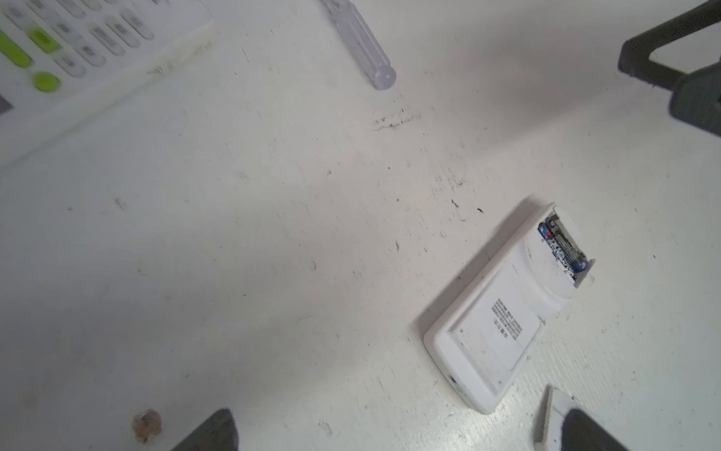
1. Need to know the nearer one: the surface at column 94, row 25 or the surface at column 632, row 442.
surface at column 94, row 25
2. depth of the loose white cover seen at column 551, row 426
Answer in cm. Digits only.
19.7
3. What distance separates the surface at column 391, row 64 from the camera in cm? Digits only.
24.6
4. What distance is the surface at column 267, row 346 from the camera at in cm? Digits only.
17.1
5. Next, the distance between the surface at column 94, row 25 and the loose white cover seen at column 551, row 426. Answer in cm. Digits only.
33.2
